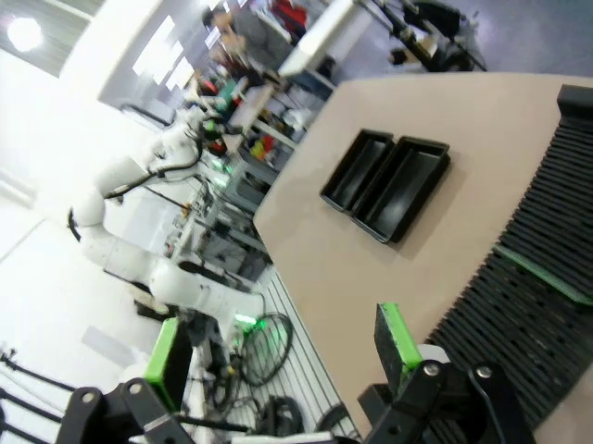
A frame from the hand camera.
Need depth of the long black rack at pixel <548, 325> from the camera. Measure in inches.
Measured from the camera, the long black rack at pixel <548, 325> is 9.9 inches away.

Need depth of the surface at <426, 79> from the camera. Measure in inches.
From the lens, the surface at <426, 79> is about 26.1 inches away.

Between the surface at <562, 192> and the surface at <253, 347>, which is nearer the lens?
Of the surface at <253, 347> and the surface at <562, 192>, the camera is closer to the surface at <562, 192>.

